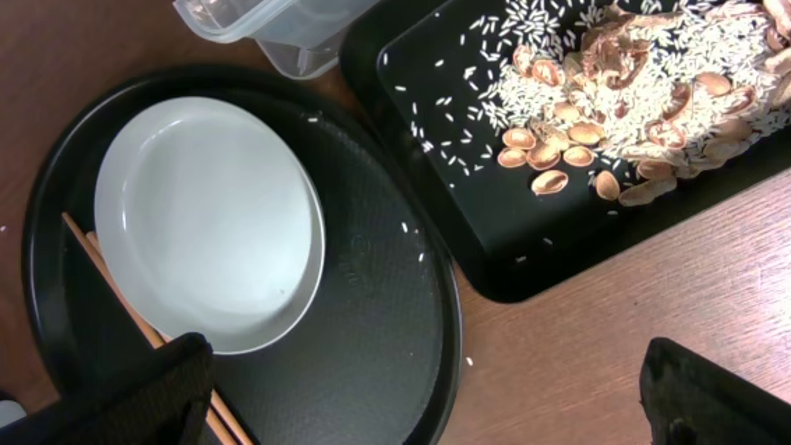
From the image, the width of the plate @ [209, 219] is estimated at 0.185m.
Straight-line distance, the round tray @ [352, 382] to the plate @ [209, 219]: 0.163m.
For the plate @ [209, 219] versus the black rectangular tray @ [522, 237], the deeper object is the plate.
